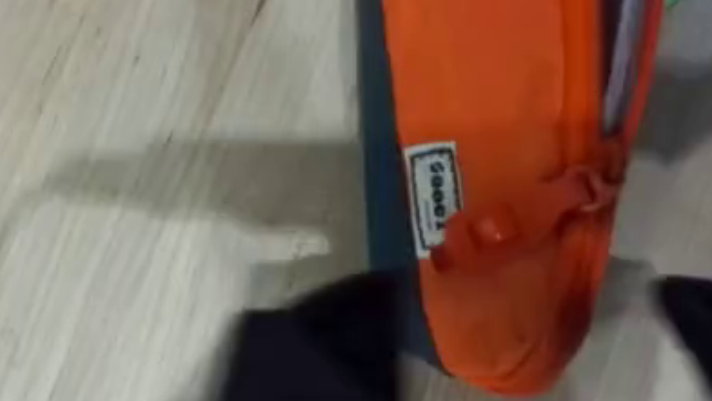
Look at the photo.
The scene depth at the bag seen at (500, 111) is 7.8 in.
The spot at pixel (104, 318) appears at a camera distance of 9.8 in.
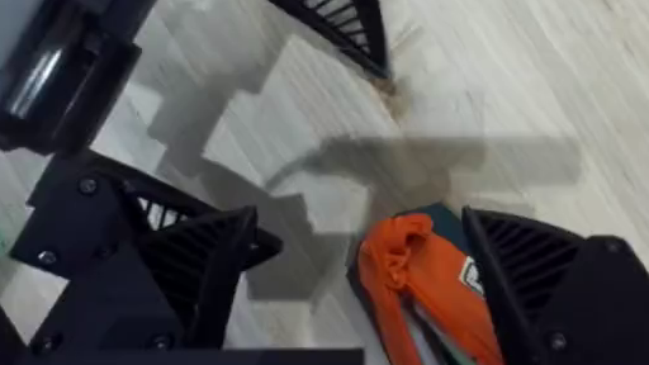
The scene depth at the spot at pixel (415, 280) is 8.1 in.
The spot at pixel (123, 65) appears at a camera distance of 7.5 in.
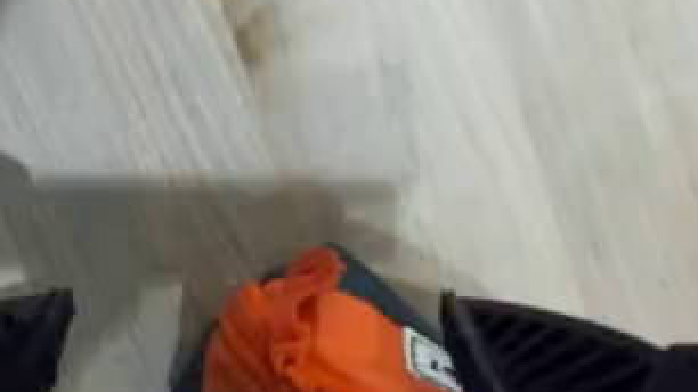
The scene depth at the spot at pixel (452, 208) is 12.1 in.
The spot at pixel (491, 71) appears at a camera distance of 12.2 in.
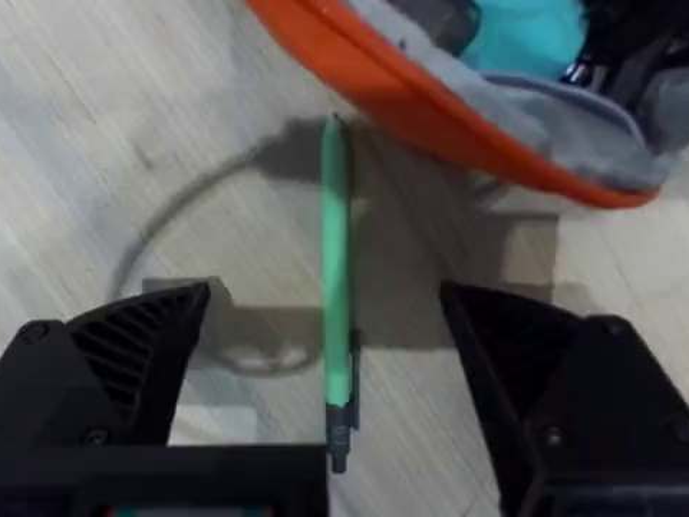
The scene depth at the green pen seen at (333, 287) is 8.1 in.
The spot at pixel (50, 488) appears at a camera distance of 3.8 in.
